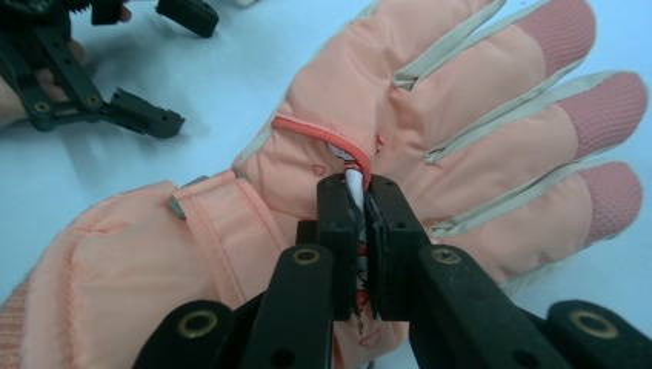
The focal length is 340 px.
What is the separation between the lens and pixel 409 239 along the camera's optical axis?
7.6cm

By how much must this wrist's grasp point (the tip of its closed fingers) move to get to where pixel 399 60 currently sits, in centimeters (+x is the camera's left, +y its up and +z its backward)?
(-1.8, 5.2, -1.0)

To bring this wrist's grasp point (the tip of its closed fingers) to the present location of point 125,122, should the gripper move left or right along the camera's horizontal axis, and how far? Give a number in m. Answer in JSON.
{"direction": "left", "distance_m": 0.128}

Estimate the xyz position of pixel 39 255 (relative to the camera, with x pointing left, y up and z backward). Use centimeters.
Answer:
(17.1, -4.3, -19.8)

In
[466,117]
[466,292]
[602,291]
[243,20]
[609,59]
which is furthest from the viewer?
[243,20]

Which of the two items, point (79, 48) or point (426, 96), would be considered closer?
point (426, 96)

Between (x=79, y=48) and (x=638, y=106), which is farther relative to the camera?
(x=79, y=48)

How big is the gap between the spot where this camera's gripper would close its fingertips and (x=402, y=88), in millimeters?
46

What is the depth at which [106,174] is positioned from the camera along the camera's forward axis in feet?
0.708

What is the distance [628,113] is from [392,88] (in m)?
0.079

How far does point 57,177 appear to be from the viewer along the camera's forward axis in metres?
0.220

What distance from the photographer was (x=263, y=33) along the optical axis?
0.250 meters

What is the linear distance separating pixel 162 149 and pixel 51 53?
74 millimetres

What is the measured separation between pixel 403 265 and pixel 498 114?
0.229ft

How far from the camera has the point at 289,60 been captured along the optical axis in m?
0.235

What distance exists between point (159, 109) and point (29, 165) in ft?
0.355

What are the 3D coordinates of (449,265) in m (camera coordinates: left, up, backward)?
(-0.025, -0.016, -0.068)

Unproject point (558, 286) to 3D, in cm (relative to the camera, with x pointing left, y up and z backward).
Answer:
(-10.6, -4.7, -15.1)

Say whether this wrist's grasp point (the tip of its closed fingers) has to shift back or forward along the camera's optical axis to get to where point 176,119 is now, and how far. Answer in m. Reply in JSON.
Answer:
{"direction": "forward", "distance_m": 0.097}

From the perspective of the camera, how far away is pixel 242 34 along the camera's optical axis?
0.252m

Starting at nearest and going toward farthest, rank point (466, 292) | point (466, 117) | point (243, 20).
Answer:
point (466, 292)
point (466, 117)
point (243, 20)

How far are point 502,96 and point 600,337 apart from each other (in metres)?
0.085

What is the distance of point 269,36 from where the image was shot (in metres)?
0.248

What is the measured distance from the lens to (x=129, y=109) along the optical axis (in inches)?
7.60

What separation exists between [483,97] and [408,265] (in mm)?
70

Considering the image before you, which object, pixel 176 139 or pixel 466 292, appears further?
pixel 176 139

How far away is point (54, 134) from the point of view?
0.770 ft
